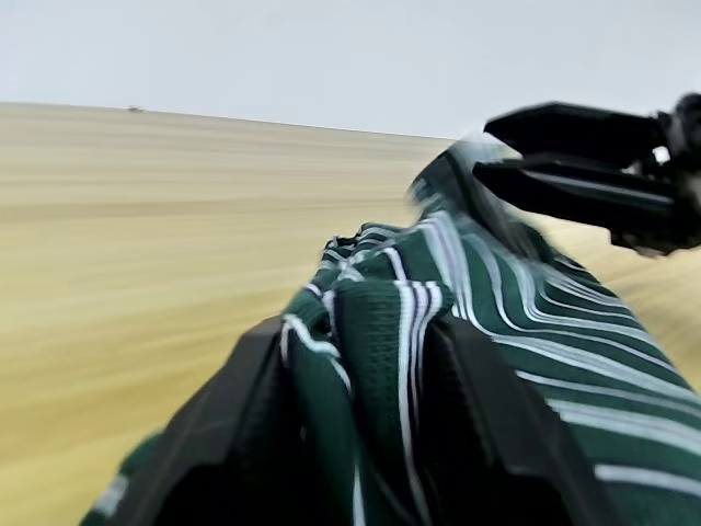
The estimated depth of the spot at pixel (416, 403) from the camera is 0.072 m.
The estimated depth of the spot at pixel (549, 171) from the camera is 0.165 m.
The estimated depth of the spot at pixel (264, 351) from the camera is 0.069 m.
The estimated depth of the cloth located at (382, 330) from the camera is 0.074 m.
